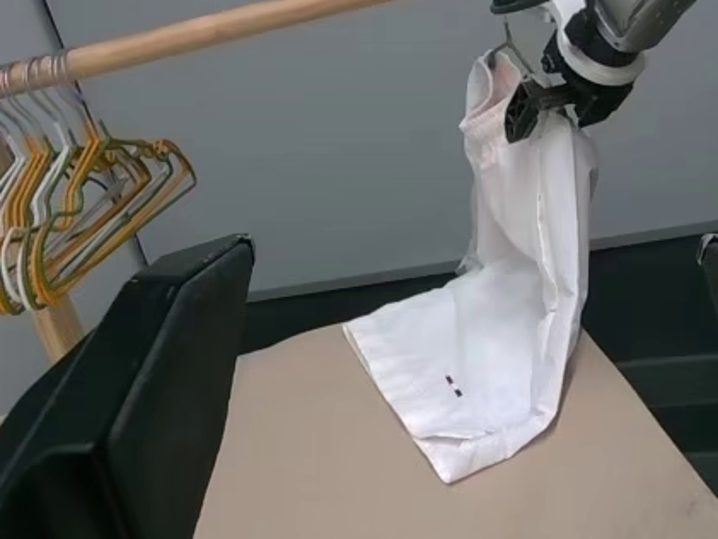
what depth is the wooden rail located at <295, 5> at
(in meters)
0.617 m, roughly.

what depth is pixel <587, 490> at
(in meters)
0.391 m, roughly.

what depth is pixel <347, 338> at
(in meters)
0.655 m, roughly.

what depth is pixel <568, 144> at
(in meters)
0.501 m, roughly.

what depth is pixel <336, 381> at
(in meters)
0.589 m, roughly.

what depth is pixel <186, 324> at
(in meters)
0.076 m, roughly.

